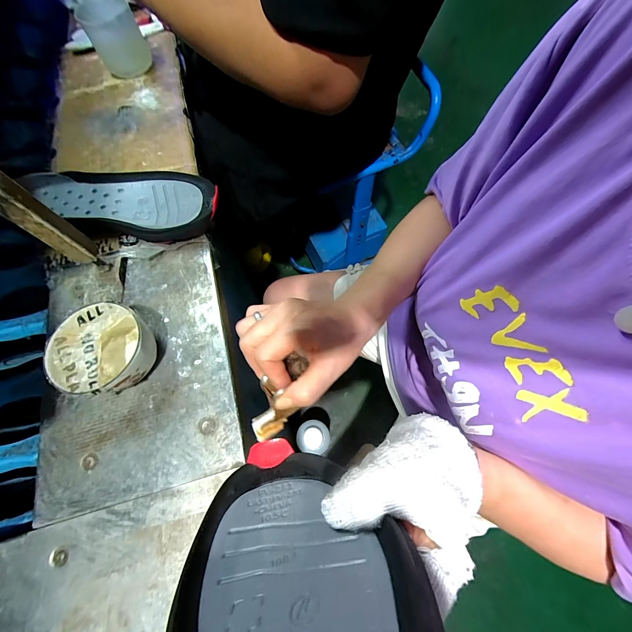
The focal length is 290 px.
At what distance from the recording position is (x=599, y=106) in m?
0.157

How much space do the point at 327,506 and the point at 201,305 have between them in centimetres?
31.8

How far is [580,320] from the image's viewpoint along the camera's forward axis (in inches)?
7.05

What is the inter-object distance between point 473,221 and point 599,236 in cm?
8.5

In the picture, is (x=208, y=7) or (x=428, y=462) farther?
(x=208, y=7)

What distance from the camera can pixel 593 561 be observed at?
21.9 centimetres

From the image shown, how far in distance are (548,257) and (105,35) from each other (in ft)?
2.860

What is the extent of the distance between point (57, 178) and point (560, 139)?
25.28 inches

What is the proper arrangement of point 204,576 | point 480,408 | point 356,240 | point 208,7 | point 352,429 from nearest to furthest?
point 204,576 → point 480,408 → point 208,7 → point 352,429 → point 356,240

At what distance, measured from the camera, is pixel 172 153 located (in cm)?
52.3

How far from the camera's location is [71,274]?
1.444 feet

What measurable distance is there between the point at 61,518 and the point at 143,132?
62.0cm

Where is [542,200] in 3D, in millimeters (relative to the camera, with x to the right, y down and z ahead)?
(146, -75, 186)

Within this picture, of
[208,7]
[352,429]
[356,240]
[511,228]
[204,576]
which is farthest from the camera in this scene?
[356,240]

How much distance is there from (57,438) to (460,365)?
0.469 metres

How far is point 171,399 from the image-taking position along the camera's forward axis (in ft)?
1.191

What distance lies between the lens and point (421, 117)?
5.146ft

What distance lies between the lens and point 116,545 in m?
0.310

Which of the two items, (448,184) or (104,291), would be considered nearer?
(448,184)

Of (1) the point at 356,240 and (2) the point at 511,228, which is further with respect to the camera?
(1) the point at 356,240

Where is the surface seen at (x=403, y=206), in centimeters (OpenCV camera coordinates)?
(40.4, -50.6, 132.7)

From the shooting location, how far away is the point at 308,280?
582 millimetres

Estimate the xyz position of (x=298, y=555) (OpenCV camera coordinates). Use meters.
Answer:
(-0.009, 0.131, 0.158)
